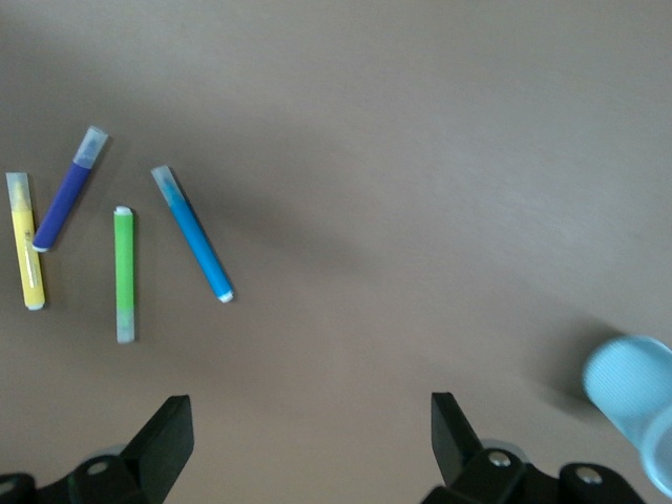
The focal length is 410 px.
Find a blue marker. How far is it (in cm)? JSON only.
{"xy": [192, 232], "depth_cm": 36.1}
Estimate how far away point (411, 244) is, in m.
0.356
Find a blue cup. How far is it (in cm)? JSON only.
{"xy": [634, 403], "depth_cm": 30.4}
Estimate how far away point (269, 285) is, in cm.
37.6
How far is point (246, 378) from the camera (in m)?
0.402
